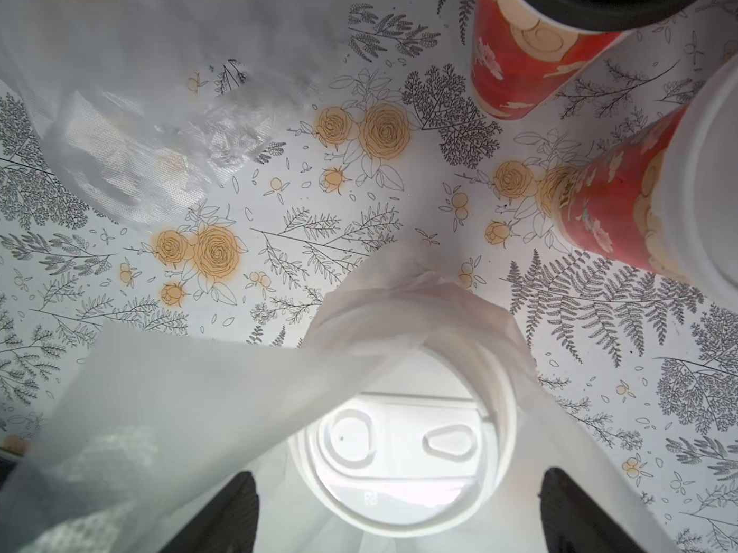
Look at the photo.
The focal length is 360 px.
(1) Tell me how far it is between point (495, 215) and point (63, 222). [centimeters] Use a full sentence.
Solution: From point (495, 215) to point (63, 222) it is 37.5 cm.
(2) depth from camera for point (495, 215)
[centimeters] Use a full sentence.
Solution: The distance from the camera to point (495, 215) is 27.8 cm.
(3) From where this photo was taken, how far away is point (324, 425)? [centimeters] Use a full sentence.
Solution: The depth at point (324, 425) is 13.2 cm.
(4) Tell me how far into the scene point (209, 16) sits, measured from the camera. [centimeters] Use a full sentence.
Solution: From where the picture was taken, point (209, 16) is about 29.5 cm away.
(5) farther from camera: point (333, 108) or point (63, 222)? Use a full sentence.
Solution: Out of point (333, 108) and point (63, 222), the one further from the camera is point (63, 222).
(6) Depth estimate for point (654, 108), please. [centimeters] Use a full sentence.
Solution: The estimated depth of point (654, 108) from the camera is 25.2 cm.
